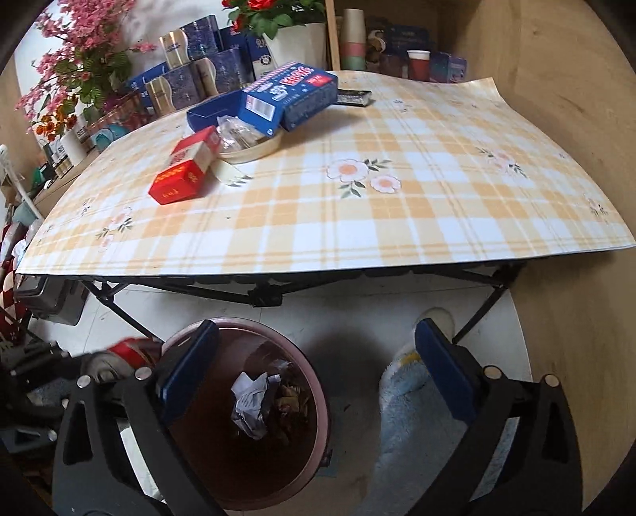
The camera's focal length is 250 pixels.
<question>Depth estimate for the blue box at [289, 99], please.</question>
<answer>215 millimetres</answer>
<question>Work out how far the red box at [184, 172] is from the camera's viewpoint.</question>
<answer>190 millimetres</answer>
<question>the camera and pixel [429, 181] more than 400 millimetres apart?</question>
<answer>No</answer>
<question>Hey, which is nearer the camera, the shallow dish at [256, 149] or the yellow plaid cloth at [397, 198]?</question>
<answer>The yellow plaid cloth</answer>
<question>Need depth of pixel [203, 295] from the camera.</question>
<answer>335 millimetres</answer>
<question>Tell me how far it is between the blue box at [289, 99] and the red box at [184, 172].</question>
<answer>128 millimetres</answer>
<question>Pixel [467, 321] and the shallow dish at [256, 149]: distance?</question>
<answer>677 millimetres</answer>
